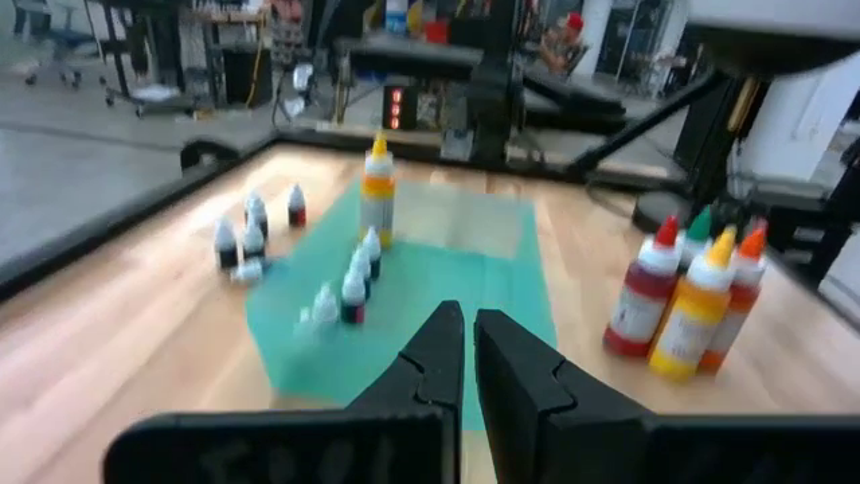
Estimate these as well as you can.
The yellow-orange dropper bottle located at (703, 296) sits 33.8 centimetres from the camera.
